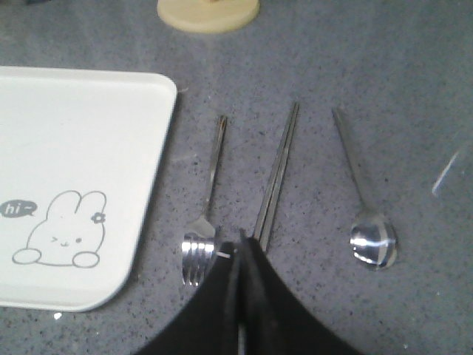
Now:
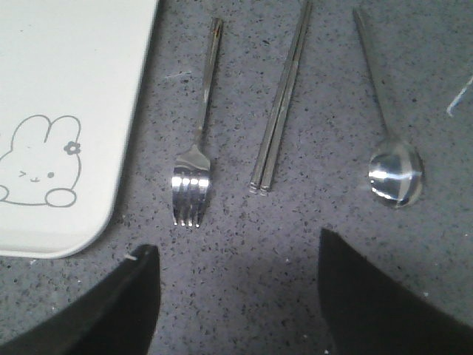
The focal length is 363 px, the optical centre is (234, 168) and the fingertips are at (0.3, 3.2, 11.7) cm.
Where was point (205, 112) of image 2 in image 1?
[211, 188]
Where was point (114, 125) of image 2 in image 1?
[135, 198]
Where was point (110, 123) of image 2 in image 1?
[131, 197]
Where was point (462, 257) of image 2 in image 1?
[435, 312]
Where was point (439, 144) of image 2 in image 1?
[409, 216]
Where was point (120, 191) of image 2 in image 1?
[137, 254]
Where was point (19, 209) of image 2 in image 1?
[49, 269]
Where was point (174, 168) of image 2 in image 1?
[184, 234]
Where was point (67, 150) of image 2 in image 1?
[94, 219]
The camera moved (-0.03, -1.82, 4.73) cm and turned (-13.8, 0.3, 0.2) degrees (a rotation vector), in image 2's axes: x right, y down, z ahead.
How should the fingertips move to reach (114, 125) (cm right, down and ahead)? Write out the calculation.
Match in image 1: (135, 198)
Lens distortion: small
Without the rotation = (135, 198) rotated by (13.8, -0.3, -0.2) degrees = (132, 110)
Shift in x = 132 − 114 = 18 px
Pixels from centre = 132 − 234 = -102 px
Depth = (focal length × move right − pixels from centre × move ahead) / shift = (363 × (-0.03) − (-102) × 4.73) / 18 = (-10.89 − (-482.46)) / 18 = 471.57 / 18 = 26.2 cm
Right of the camera = (x − centre x) × depth / focal length = (114 − 234) × 26.2 / 363 = -8.7 cm
Down from the camera = (y − centre y) × depth / focal length = (125 − 168) × 26.2 / 363 = -3.1 cm
Offset = (right, down, depth) − fingertips = (-8.7, -3.1, 26.2) − (0.3, 3.2, 11.7) = (-9.0, -6.3, 14.5) cm
Between the fingers? no
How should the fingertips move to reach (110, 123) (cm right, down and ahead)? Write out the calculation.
Match in image 1: (131, 197)
Lens distortion: small
Without the rotation = (131, 197) rotated by (13.8, -0.3, -0.2) degrees = (128, 109)
Shift in x = 128 − 110 = 18 px
Pixels from centre = 128 − 234 = -106 px
Depth = (focal length × move right − pixels from centre × move ahead) / shift = (363 × (-0.03) − (-106) × 4.73) / 18 = (-10.89 − (-501.38)) / 18 = 490.49 / 18 = 27.2 cm
Right of the camera = (x − centre x) × depth / focal length = (110 − 234) × 27.2 / 363 = -9.3 cm
Down from the camera = (y − centre y) × depth / focal length = (123 − 168) × 27.2 / 363 = -3.4 cm
Offset = (right, down, depth) − fingertips = (-9.3, -3.4, 27.2) − (0.3, 3.2, 11.7) = (-9.6, -6.6, 15.5) cm
Between the fingers? no
